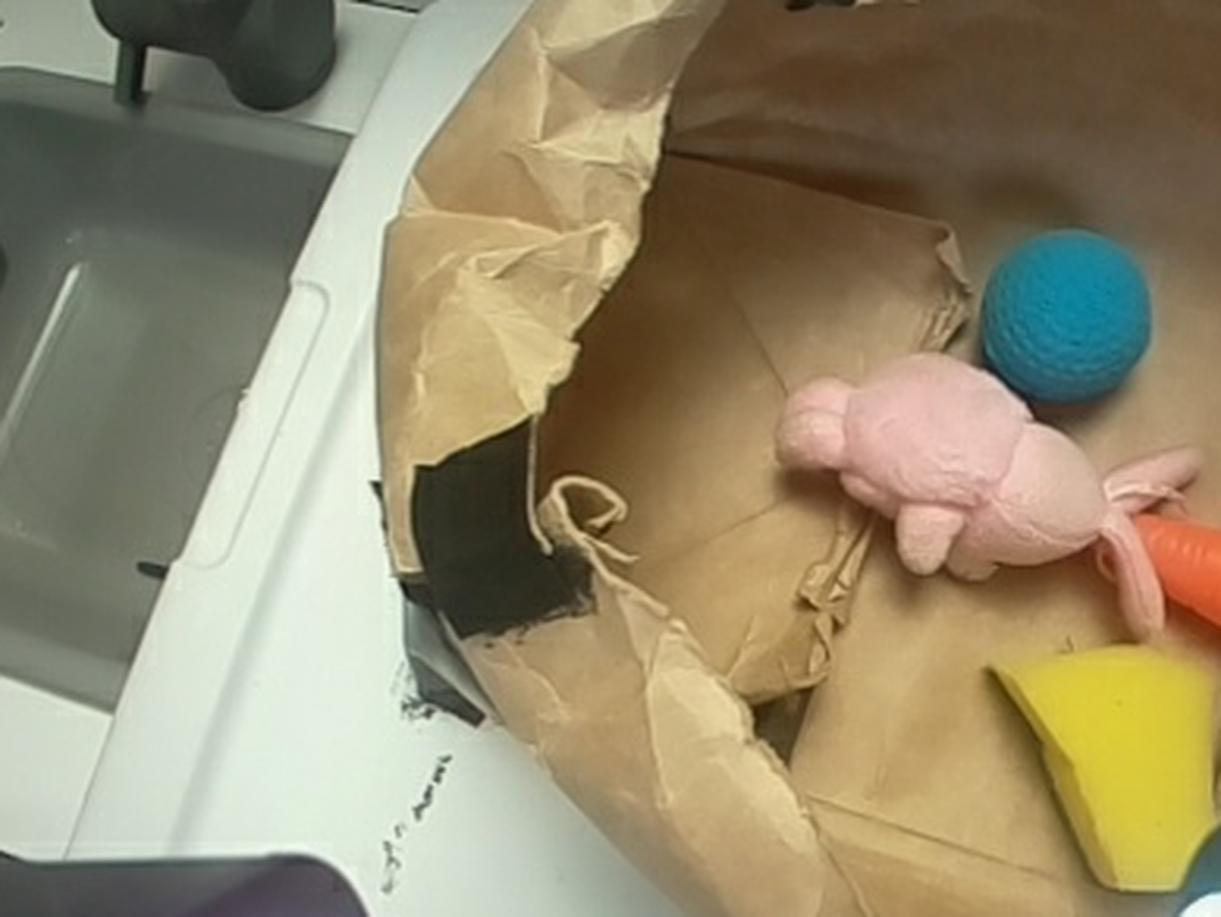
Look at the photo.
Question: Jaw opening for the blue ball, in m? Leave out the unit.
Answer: 0.040

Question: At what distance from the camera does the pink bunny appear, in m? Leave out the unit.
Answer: 0.232

